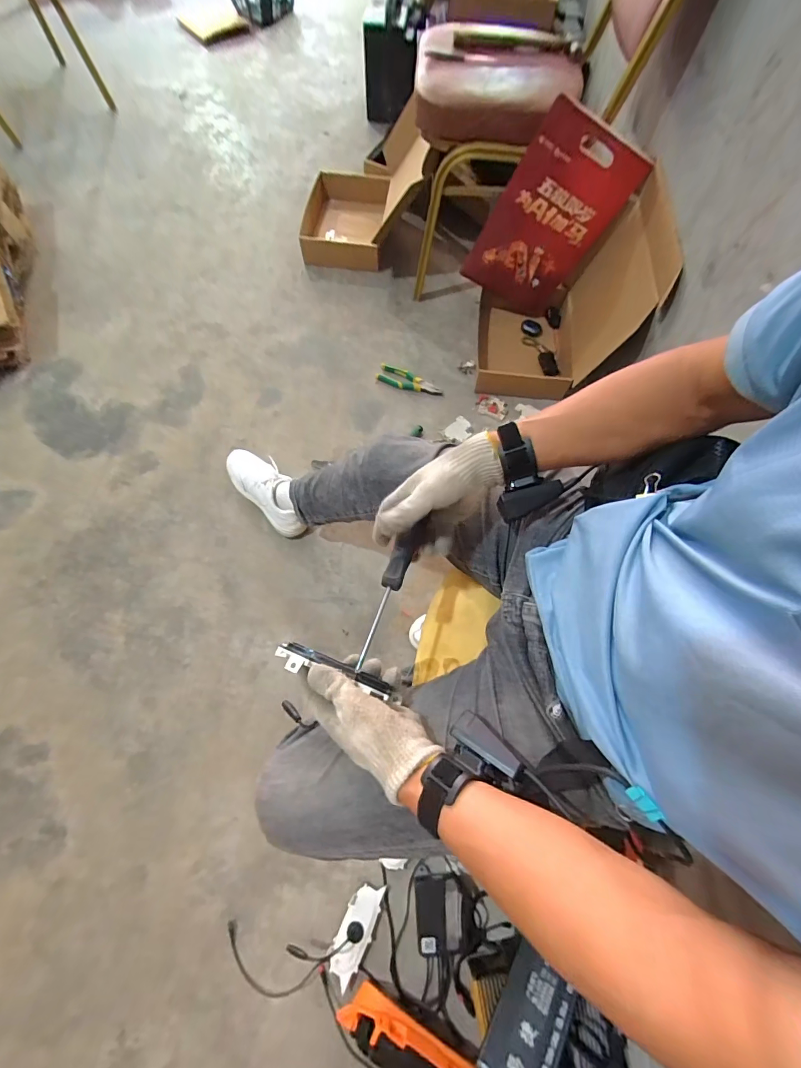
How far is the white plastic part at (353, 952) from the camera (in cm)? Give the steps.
Opposite edges: (384, 886), (340, 992)
True size across the line of sight: about 20.4 cm
Size in pixels = sqrt((384 - 340)^2 + (992 - 886)^2) = 115 px
Focal length: about 400 px
Distance = focal length * true size / size in pixels = 400 * 20.4 / 115 = 71.0 cm
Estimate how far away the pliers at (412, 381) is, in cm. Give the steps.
Opposite edges: (379, 372), (442, 395)
True size across the line of sight: about 20.2 cm
Size in pixels = sqrt((442 - 379)^2 + (395 - 372)^2) = 67 px
Distance = focal length * true size / size in pixels = 400 * 20.2 / 67 = 120.6 cm
